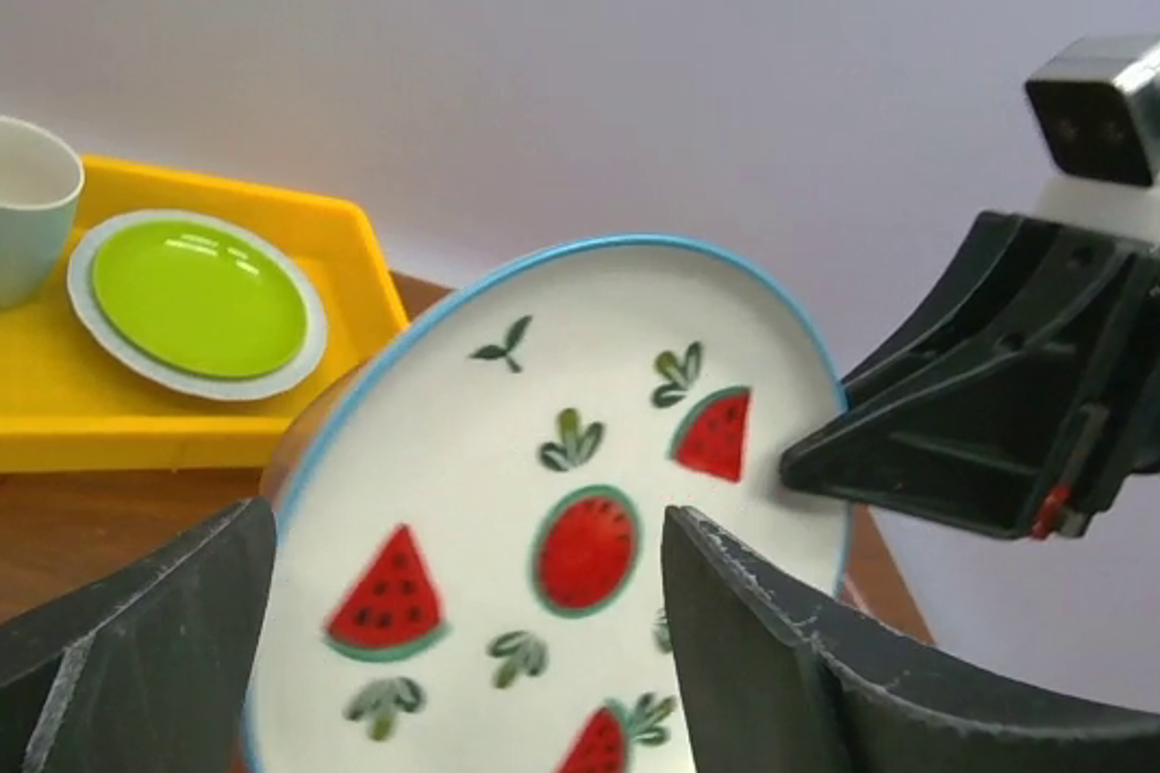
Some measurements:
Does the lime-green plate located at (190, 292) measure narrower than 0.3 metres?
yes
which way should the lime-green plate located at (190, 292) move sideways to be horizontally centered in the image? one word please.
right
